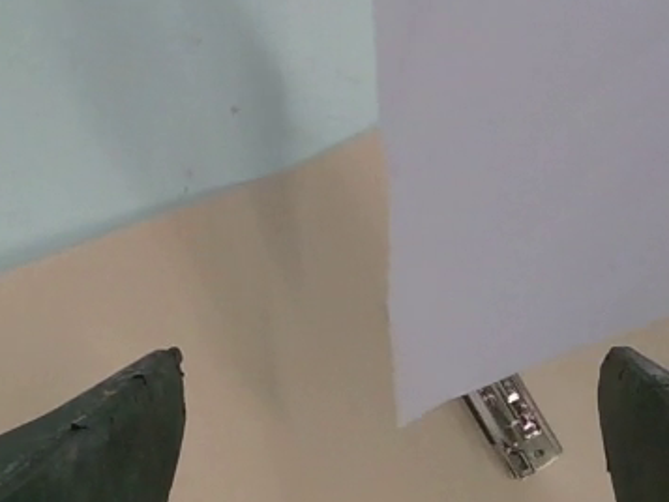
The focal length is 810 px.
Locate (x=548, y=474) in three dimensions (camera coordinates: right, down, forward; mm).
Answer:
(106, 110, 387)

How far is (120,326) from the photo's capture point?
404mm

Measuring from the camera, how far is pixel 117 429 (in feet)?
0.383

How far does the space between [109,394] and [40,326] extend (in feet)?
0.978

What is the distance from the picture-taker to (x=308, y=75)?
18.61 inches

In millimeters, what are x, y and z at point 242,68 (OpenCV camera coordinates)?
(-51, -105, 471)

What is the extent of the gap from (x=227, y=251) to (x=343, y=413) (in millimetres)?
103

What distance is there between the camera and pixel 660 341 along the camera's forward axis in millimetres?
422

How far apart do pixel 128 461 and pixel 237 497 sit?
10.45 inches

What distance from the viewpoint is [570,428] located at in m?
0.398

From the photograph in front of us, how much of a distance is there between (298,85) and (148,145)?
0.091 m

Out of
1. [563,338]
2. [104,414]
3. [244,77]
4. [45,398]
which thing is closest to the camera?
[104,414]

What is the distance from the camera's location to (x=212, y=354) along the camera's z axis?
401 millimetres

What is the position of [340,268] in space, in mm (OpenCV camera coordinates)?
(4, 10, 424)

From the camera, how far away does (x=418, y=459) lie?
386 millimetres

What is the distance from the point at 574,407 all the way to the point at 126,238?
0.245 metres

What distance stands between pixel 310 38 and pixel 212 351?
0.199 metres

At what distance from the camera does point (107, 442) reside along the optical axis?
113mm

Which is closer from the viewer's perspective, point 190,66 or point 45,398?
point 45,398

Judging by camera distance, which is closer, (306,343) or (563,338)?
(563,338)

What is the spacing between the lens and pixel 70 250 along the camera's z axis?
1.371ft

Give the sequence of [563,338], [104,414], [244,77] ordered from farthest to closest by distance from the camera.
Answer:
[244,77]
[563,338]
[104,414]

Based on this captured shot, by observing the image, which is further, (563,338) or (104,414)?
(563,338)
